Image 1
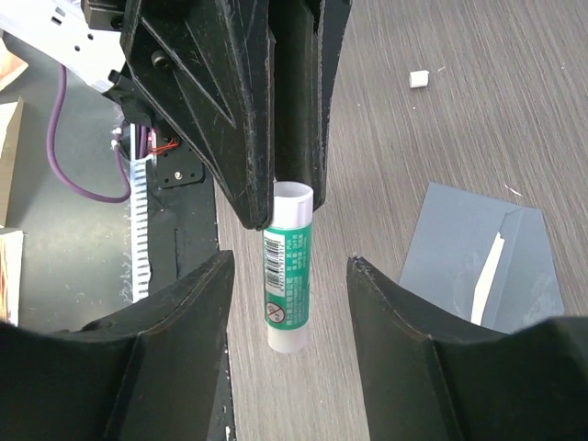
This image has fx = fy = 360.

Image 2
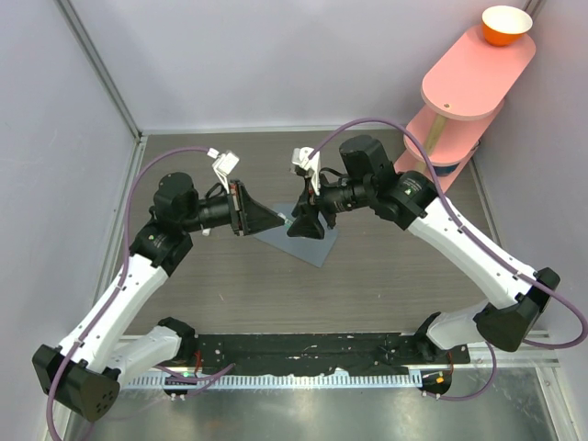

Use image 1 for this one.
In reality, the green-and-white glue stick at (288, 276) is 0.7 inches wide.
